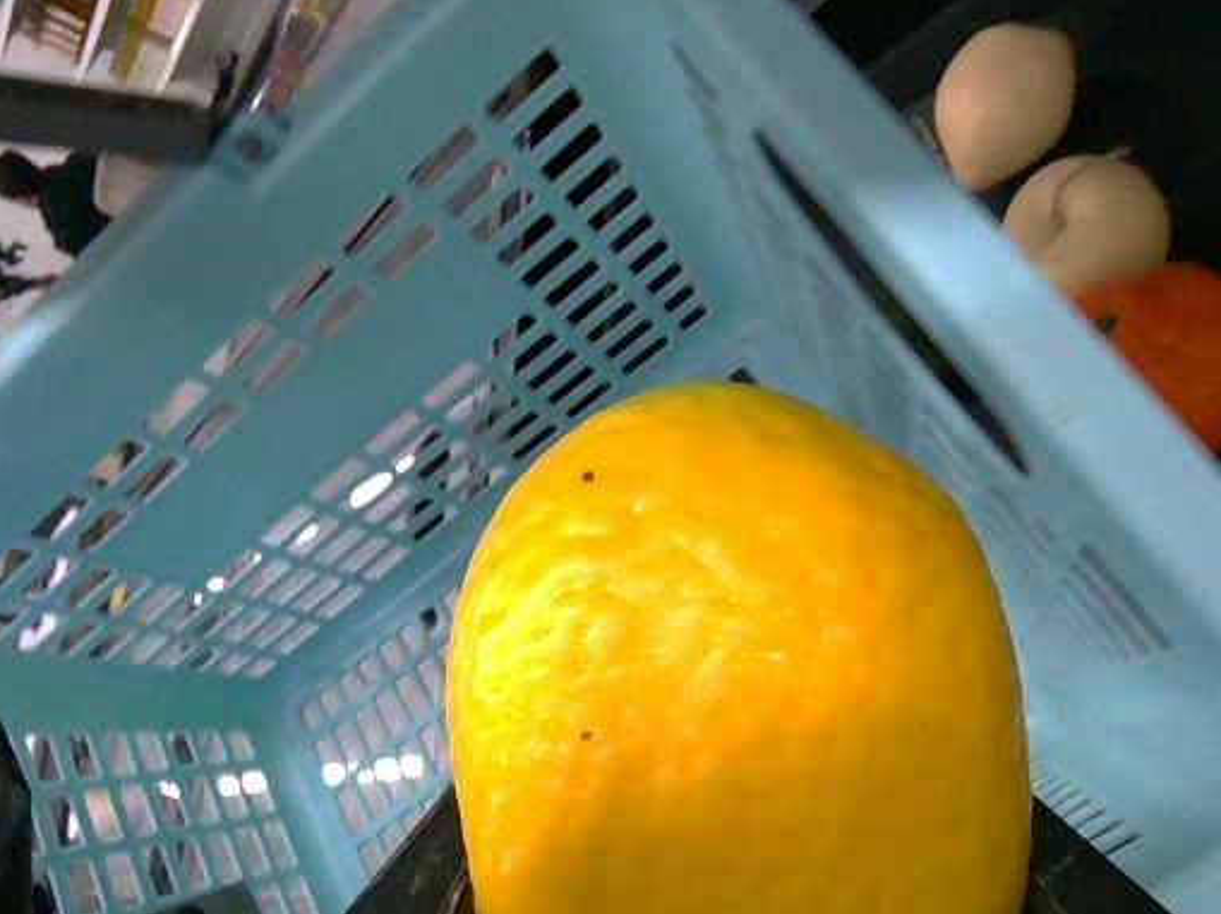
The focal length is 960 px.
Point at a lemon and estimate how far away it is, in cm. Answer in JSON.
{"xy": [742, 752], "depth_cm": 6.6}
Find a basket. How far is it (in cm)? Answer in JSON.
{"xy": [408, 382], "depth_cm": 33.7}
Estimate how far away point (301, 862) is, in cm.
41.0
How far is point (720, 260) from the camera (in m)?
0.356
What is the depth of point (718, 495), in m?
0.071
